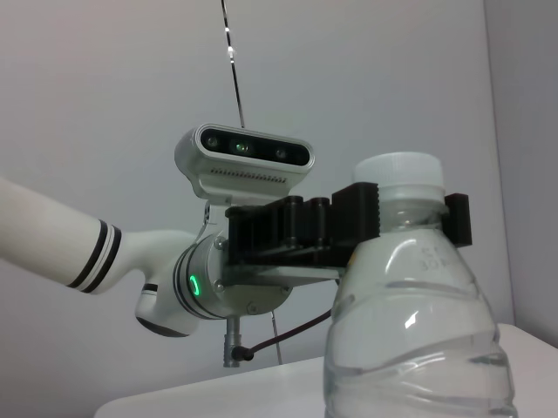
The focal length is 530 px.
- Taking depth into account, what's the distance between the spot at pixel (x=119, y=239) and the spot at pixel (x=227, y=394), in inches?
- 14.4 in
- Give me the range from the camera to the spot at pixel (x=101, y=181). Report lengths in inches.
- 28.3 in
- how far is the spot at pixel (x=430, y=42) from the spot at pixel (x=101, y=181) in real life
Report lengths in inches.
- 19.7 in
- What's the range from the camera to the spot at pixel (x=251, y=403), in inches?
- 25.3 in
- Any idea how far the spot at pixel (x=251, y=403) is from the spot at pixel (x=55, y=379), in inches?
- 10.9 in
